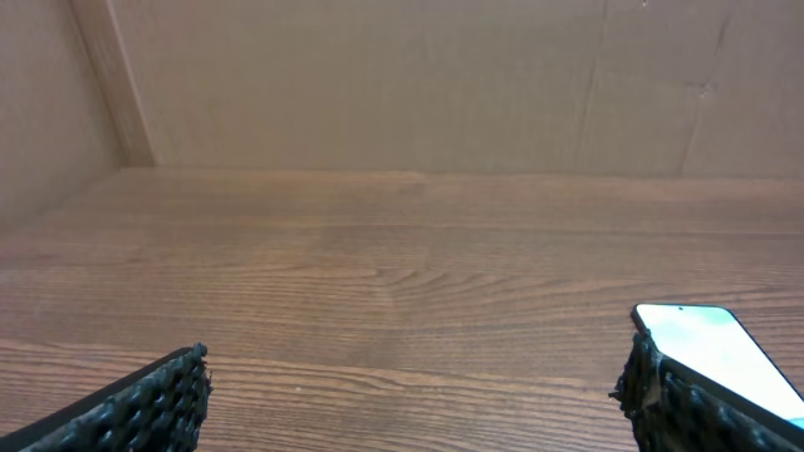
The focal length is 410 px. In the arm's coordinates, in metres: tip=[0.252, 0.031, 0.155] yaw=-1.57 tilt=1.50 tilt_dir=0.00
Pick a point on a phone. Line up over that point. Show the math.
Phone: at (701, 338)
Going straight down, the gripper lands: below the image
Gap right in the image ~ 0.226 m
Gap up in the image ~ 0.159 m
Image right, in the arm's axes = (cos(yaw), sin(yaw)) = (cos(-1.57), sin(-1.57)) = (0.001, -1.000)
Image up, in the arm's axes = (-sin(yaw), cos(yaw)) = (1.000, 0.001)
Move = gap right * image right + gap up * image up = 0.226 * (0.001, -1.000) + 0.159 * (1.000, 0.001) = (0.159, -0.226) m
New position = tip + move = (0.252, 0.031) + (0.159, -0.226) = (0.411, -0.195) m
Distance to move = sqrt(0.159**2 + (-0.226)**2) = 0.276 m
Already lined up (within 0.02 m)? 0.276 >= 0.02, so no
